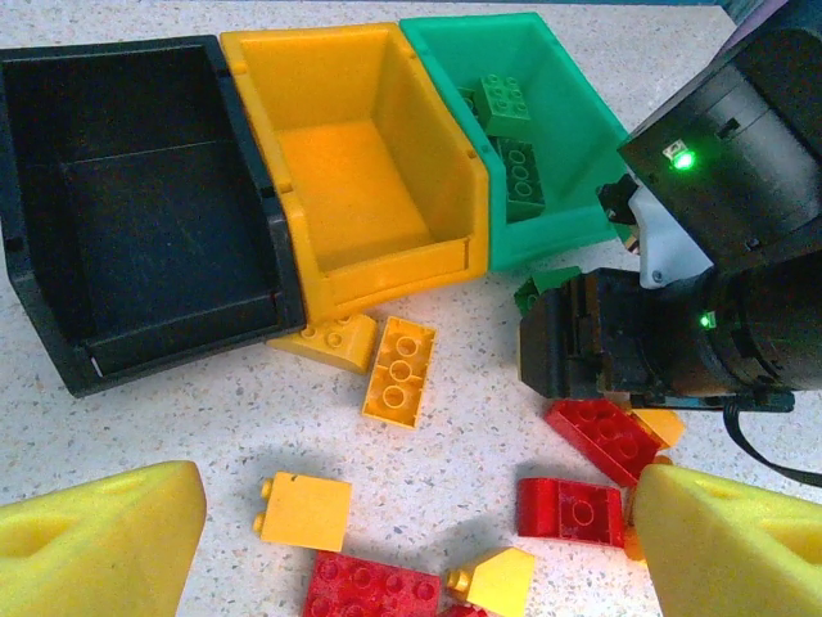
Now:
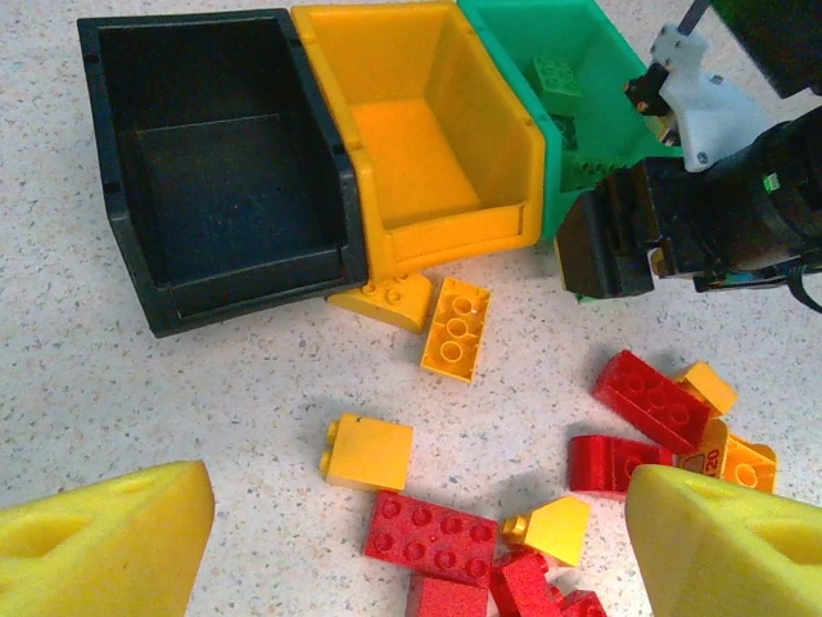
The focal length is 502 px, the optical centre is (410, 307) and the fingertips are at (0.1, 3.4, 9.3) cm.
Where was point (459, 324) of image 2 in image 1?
[403, 366]
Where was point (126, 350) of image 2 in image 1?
[47, 407]
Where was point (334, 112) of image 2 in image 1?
[264, 150]
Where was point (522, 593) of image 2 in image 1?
out of view
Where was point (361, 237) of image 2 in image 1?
[296, 282]
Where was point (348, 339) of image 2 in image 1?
[288, 385]
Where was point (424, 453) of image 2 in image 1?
[367, 503]
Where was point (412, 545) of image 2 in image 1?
[352, 607]
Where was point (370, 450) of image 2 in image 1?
[306, 511]
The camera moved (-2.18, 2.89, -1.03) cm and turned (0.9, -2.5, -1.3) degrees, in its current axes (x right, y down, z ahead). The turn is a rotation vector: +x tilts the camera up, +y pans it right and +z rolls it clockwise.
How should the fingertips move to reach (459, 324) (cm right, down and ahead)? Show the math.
In image 1: (403, 366)
Lens distortion: small
Corrected for the turn = (403, 366) rotated by (-0.9, 2.5, 1.3) degrees = (423, 374)
Disparity in y = 374 - 324 = 50 px
Pixels from centre = 374 - 307 = 67 px
Depth = (focal length · move down - pixels from centre · move ahead) / disparity = (502 · 2.89 - 67 · (-1.03)) / 50 = (1450.78 - (-69.01)) / 50 = 1519.79 / 50 = 30.4 cm
Right of the camera = (x - centre x) · depth / focal length = (459 - 410) · 30.4 / 502 = 3.0 cm
Down from the camera = (y - centre y) · depth / focal length = (324 - 307) · 30.4 / 502 = 1.0 cm
From the fingertips = (right, down, depth) - fingertips = (3.0, 1.0, 30.4) - (0.1, 3.4, 9.3) = (2.9, -2.4, 21.1) cm
Between the fingers? no
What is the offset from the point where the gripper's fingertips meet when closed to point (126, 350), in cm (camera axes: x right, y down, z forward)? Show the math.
In image 1: (47, 407)
Lens distortion: small
Corrected for the turn = (47, 407) rotated by (-0.9, 2.5, 1.3) degrees = (76, 404)
Disparity in y = 404 - 350 = 54 px
Pixels from centre = 404 - 307 = 97 px
Depth = (focal length · move down - pixels from centre · move ahead) / disparity = (502 · 2.89 - 97 · (-1.03)) / 54 = (1450.78 - (-99.91)) / 54 = 1550.69 / 54 = 28.7 cm
Right of the camera ≈ -16.4 cm
Down from the camera ≈ 2.5 cm
From the fingertips = (right, down, depth) - fingertips = (-16.4, 2.5, 28.7) - (0.1, 3.4, 9.3) = (-16.5, -0.9, 19.4) cm
Between the fingers? no
